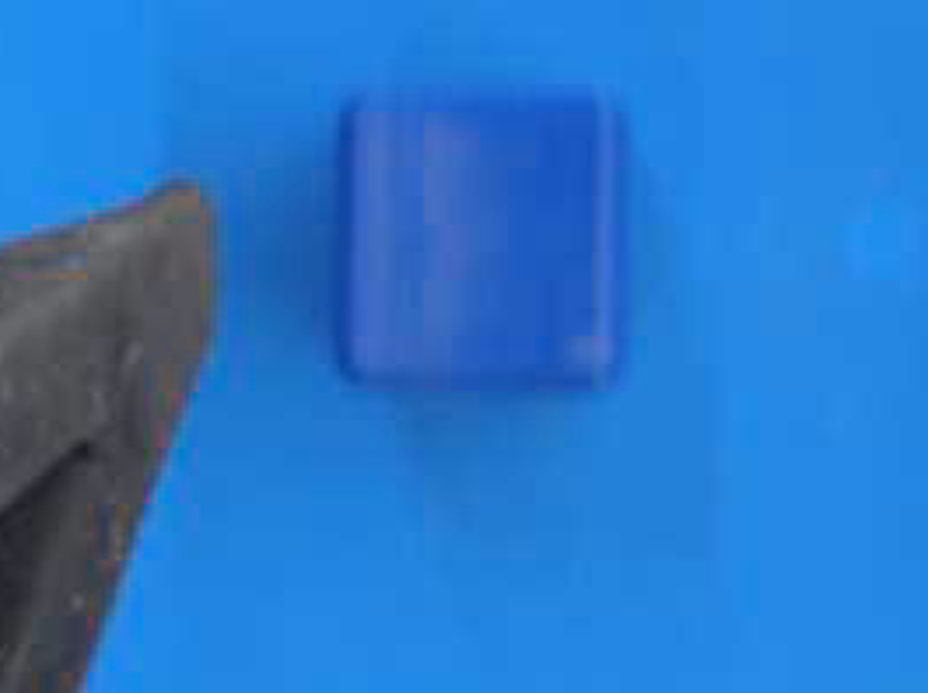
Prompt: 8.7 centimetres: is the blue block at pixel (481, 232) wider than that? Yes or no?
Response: no

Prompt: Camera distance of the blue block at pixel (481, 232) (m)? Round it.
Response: 0.29

